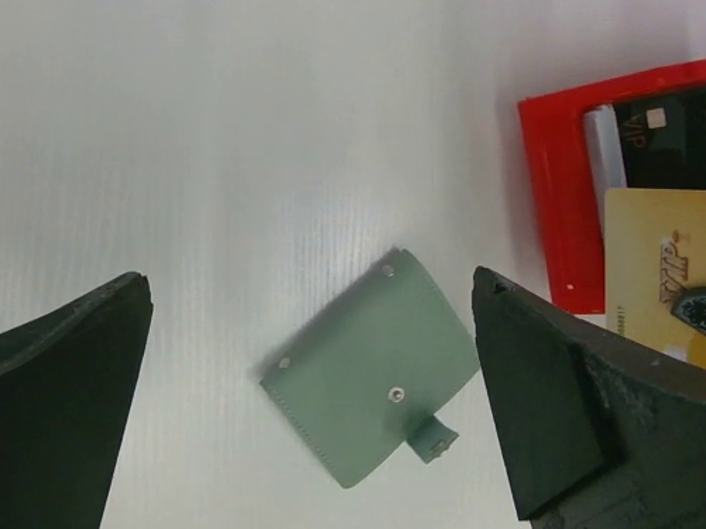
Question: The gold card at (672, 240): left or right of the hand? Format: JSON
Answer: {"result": "right"}

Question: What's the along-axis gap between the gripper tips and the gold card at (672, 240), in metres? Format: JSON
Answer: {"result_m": 0.057}

